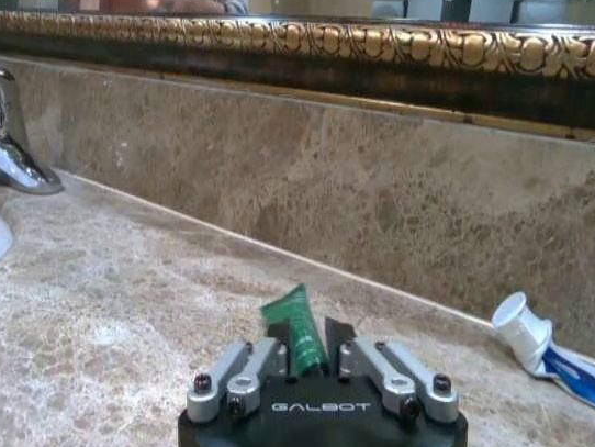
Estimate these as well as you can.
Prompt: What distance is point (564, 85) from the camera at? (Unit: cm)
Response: Estimated at 25.7 centimetres.

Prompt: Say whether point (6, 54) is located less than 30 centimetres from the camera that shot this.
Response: No.

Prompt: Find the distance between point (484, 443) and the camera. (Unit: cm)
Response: Depth: 20.1 centimetres.

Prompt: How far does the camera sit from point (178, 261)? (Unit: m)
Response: About 0.343 metres from the camera.

